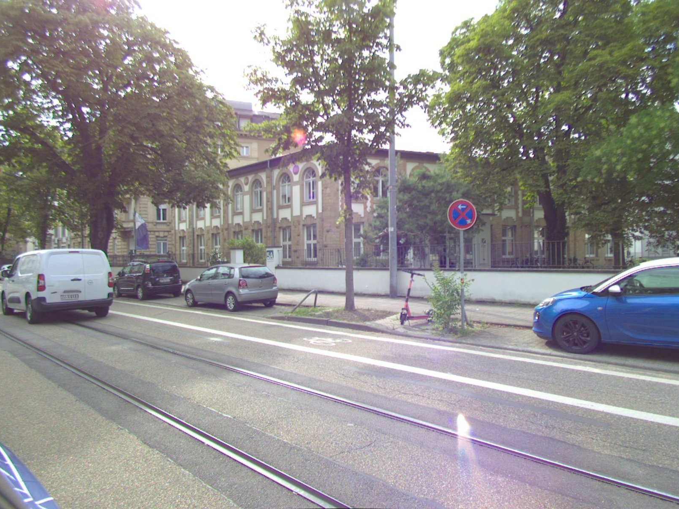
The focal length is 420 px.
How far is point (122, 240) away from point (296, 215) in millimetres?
28617

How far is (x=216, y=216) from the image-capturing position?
3444 centimetres

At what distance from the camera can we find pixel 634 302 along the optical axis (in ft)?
20.1

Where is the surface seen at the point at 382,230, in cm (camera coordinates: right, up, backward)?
(187, 104, -1853)

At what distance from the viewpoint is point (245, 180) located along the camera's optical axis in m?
31.2

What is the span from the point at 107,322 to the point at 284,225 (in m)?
17.9

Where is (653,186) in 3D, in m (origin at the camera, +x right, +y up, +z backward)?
(11.02, 2.30, -14.68)

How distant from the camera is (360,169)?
35.4 feet

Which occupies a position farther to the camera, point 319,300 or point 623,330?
point 319,300

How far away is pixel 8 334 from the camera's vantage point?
928 centimetres

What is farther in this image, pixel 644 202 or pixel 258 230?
pixel 258 230

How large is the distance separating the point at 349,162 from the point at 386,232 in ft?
25.2

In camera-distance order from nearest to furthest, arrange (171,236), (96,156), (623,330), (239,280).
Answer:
(623,330)
(239,280)
(96,156)
(171,236)

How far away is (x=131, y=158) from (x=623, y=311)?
801 inches

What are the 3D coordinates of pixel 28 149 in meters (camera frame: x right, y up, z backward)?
(-17.54, 5.75, -24.09)

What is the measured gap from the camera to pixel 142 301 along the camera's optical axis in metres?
17.5

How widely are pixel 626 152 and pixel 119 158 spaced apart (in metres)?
22.9

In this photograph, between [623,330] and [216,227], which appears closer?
[623,330]

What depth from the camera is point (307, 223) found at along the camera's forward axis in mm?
26680

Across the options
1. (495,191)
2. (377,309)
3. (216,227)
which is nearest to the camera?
(377,309)

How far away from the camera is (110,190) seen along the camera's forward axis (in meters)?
23.3

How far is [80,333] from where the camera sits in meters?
9.12

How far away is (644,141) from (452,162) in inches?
309
